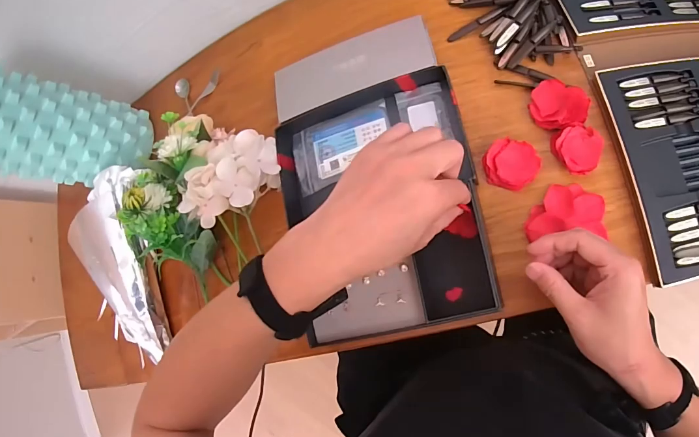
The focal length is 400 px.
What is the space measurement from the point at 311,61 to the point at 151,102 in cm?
33.2

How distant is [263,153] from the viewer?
0.439m

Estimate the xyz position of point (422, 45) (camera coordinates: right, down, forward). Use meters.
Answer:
(0.069, -0.186, 0.393)

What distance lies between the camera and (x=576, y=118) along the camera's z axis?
337 mm

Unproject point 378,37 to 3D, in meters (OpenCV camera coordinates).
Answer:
(0.024, -0.204, 0.418)

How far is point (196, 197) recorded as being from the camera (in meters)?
0.416

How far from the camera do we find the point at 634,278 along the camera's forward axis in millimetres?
243

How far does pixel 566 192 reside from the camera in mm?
343

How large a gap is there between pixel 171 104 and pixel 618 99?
1.998 feet

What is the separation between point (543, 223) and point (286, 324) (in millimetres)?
248

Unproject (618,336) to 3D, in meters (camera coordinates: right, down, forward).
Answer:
(0.204, 0.086, 0.247)

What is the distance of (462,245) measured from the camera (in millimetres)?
393

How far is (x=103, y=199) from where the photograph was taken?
0.494m

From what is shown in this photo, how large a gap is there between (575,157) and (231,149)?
0.353 meters

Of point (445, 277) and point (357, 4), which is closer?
point (445, 277)

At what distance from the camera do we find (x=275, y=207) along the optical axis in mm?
466

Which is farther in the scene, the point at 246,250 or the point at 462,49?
the point at 246,250

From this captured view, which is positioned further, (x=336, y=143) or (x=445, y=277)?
(x=336, y=143)

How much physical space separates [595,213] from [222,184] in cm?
37.3

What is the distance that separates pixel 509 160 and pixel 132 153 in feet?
1.754

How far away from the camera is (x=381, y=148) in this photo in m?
0.314
